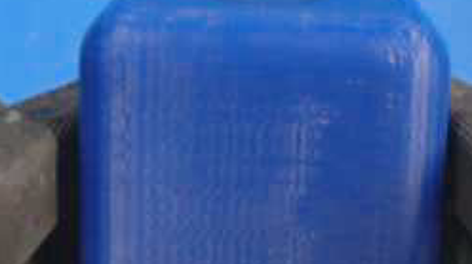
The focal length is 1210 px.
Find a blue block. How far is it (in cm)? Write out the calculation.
Location: (259, 177)
Edge pixels: (78, 170), (441, 183)
Span in the image = √((441 - 78)² + (183 - 170)²) = 363 px
Actual span ≈ 3.7 cm
Depth = focal length × actual span / span in the image = 1210 × 3.7 / 363 = 12.3 cm
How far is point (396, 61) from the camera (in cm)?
12.1
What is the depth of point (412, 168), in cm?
12.2
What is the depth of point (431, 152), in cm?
12.4
